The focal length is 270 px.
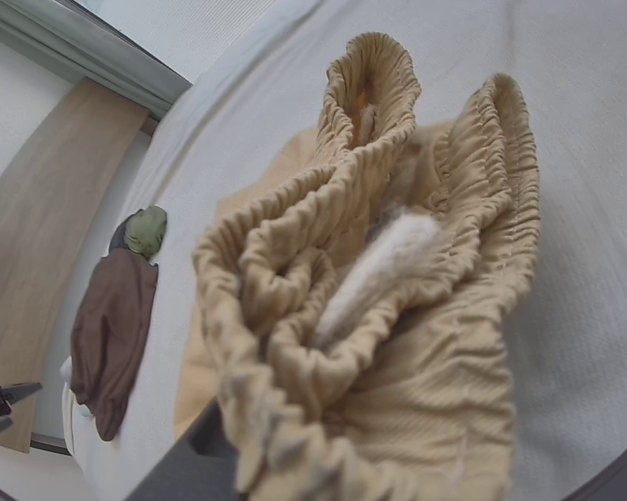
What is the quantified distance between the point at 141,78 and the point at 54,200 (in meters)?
0.69

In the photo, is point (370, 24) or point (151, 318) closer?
point (370, 24)

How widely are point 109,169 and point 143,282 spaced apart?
863 mm

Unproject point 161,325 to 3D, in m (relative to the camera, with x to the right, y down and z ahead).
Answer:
(-0.202, 0.106, 0.331)

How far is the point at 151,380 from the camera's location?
29.8 cm

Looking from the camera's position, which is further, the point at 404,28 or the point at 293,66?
the point at 293,66

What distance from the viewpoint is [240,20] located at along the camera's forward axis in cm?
89.3

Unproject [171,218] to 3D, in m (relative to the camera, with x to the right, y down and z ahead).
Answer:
(-0.256, -0.054, 0.446)

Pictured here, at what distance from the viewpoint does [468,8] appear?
169mm

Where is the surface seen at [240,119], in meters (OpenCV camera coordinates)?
(-0.118, -0.214, 0.400)

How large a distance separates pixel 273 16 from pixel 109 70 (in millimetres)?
874

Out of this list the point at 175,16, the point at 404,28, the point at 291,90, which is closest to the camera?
the point at 404,28

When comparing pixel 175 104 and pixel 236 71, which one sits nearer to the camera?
pixel 236 71

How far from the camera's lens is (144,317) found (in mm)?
363

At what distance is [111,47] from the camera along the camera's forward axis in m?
0.78

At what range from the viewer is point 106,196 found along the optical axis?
914 mm

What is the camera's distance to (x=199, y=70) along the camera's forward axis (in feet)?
3.49

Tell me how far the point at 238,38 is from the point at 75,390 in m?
1.17

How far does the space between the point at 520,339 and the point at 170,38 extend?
4.866 feet

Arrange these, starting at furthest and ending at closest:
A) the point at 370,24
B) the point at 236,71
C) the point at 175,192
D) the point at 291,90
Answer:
the point at 236,71 > the point at 175,192 > the point at 291,90 > the point at 370,24

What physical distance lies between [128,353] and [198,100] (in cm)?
75.4

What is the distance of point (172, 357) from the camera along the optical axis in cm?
28.6

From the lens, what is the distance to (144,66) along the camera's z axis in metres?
0.91
